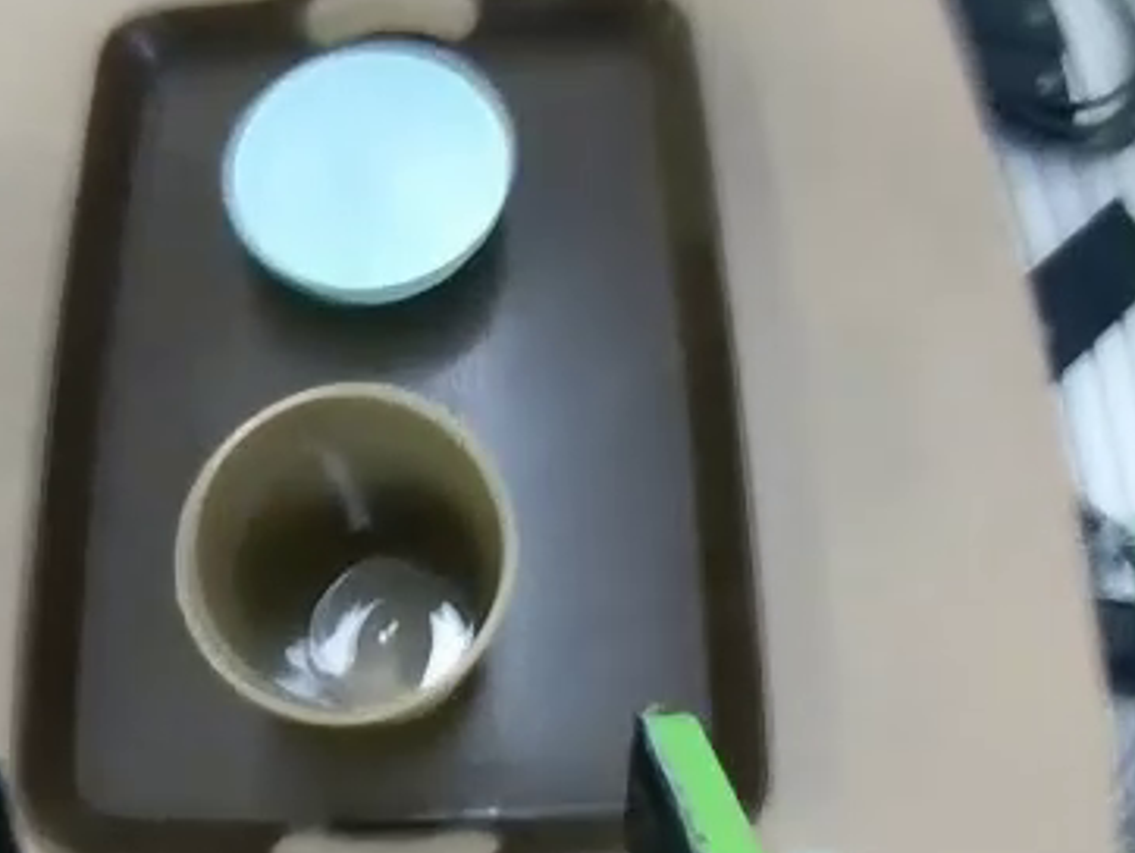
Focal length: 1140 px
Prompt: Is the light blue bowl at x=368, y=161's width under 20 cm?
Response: yes

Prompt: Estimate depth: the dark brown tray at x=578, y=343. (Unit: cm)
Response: around 48 cm

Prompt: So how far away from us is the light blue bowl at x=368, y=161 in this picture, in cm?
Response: around 45 cm

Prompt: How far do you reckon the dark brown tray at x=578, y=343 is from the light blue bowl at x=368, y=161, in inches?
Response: around 5 in

